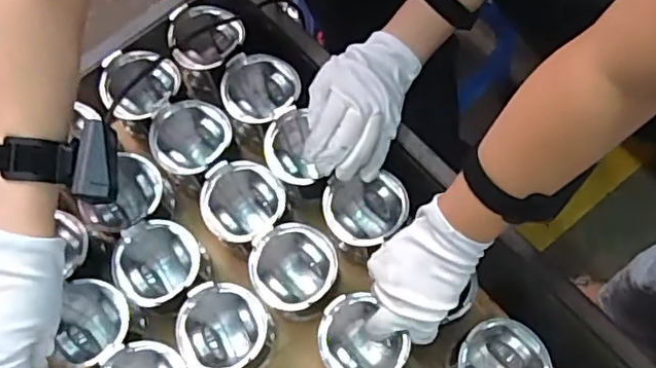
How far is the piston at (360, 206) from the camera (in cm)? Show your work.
Edge pixels: (321, 209), (410, 209)
Real span ≈ 9.0 cm
Span in pixels = 410 − 321 = 89 px
Focal length ≈ 600 px
Distance from the camera = focal length × real span ÷ span in pixels = 600 × 9.0 ÷ 89 = 60.7 cm
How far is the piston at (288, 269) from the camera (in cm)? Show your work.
Edge pixels: (294, 222), (294, 316)
Real span ≈ 9.3 cm
Span in pixels = 316 − 222 = 94 px
Distance from the camera = focal length × real span ÷ span in pixels = 600 × 9.3 ÷ 94 = 59.4 cm
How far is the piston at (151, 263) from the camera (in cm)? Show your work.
Edge pixels: (111, 263), (202, 263)
Real span ≈ 8.9 cm
Span in pixels = 202 − 111 = 91 px
Distance from the camera = focal length × real span ÷ span in pixels = 600 × 8.9 ÷ 91 = 58.7 cm
